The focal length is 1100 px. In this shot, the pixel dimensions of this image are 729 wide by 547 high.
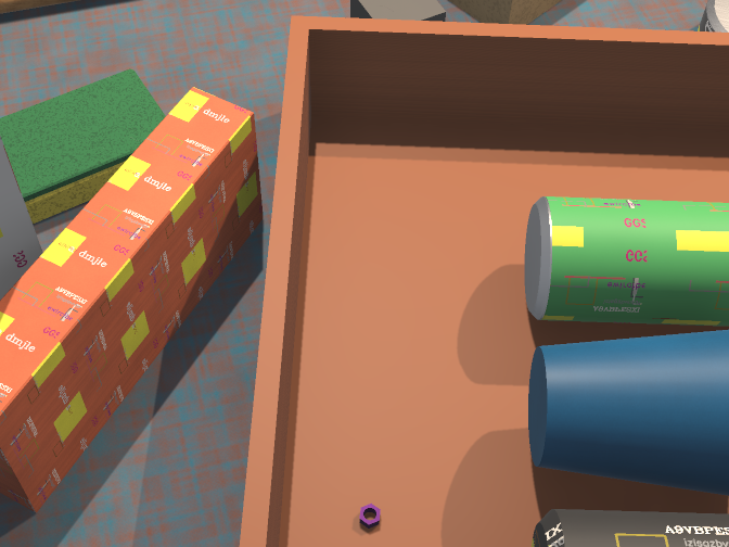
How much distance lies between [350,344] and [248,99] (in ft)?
0.641

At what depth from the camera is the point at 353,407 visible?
57.1 cm

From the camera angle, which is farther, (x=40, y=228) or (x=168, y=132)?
(x=40, y=228)

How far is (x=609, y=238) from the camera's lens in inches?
21.93

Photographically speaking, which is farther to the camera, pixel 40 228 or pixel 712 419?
pixel 40 228

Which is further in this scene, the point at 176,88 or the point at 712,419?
the point at 176,88

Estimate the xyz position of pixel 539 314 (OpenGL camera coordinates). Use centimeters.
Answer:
(9.2, -2.1, -57.6)

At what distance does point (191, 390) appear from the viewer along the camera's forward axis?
0.579m

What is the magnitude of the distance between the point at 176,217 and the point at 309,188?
0.429ft

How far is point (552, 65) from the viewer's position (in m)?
0.648

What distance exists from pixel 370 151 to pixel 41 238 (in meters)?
0.200

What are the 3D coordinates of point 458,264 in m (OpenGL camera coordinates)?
(0.053, 0.005, -0.626)

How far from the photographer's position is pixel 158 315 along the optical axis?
0.570m

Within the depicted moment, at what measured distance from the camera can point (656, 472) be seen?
50.4 cm

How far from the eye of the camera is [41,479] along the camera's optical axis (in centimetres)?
52.7

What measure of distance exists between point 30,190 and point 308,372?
0.189 meters

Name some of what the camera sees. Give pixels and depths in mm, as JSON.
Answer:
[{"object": "nut", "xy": [369, 509], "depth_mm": 535}, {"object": "box", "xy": [101, 302], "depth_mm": 508}, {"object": "cup", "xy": [661, 410], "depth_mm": 493}, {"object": "can", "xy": [650, 262], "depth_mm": 555}]

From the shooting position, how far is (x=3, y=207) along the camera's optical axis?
1.619ft
